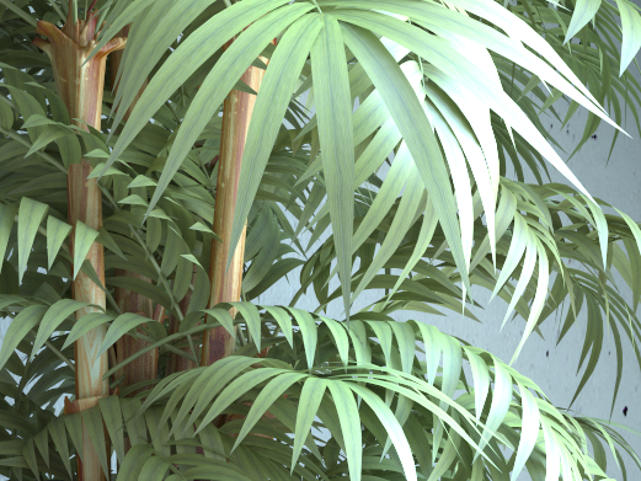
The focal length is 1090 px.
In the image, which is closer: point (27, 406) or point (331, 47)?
point (331, 47)

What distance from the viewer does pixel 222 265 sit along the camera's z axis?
0.75 meters

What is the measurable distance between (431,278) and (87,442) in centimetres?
29

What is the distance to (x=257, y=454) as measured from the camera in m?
0.71

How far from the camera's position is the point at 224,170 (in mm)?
746

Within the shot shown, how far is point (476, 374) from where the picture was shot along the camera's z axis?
2.11ft

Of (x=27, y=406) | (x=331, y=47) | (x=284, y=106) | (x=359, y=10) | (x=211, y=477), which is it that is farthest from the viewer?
(x=27, y=406)

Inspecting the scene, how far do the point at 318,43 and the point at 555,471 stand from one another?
0.36 metres

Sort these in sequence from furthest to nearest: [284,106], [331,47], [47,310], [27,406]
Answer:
1. [27,406]
2. [47,310]
3. [331,47]
4. [284,106]

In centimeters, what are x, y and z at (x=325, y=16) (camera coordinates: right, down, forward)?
(0, -7, 36)

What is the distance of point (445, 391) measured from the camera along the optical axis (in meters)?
0.65

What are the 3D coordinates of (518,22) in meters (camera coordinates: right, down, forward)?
(0.06, -0.07, 0.35)

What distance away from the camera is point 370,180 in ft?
3.29

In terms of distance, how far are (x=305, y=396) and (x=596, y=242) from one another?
399 millimetres

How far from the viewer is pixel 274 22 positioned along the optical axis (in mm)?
354

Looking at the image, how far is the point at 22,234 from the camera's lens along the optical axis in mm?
642

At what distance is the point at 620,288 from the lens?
6.47ft

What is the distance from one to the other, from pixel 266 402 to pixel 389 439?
13cm

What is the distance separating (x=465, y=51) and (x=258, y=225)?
1.16 feet

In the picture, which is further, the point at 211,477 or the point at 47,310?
the point at 47,310

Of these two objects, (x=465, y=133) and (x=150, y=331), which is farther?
(x=150, y=331)

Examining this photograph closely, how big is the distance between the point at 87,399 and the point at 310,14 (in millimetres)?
440

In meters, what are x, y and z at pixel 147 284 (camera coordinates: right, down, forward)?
(-0.13, 0.03, 0.78)
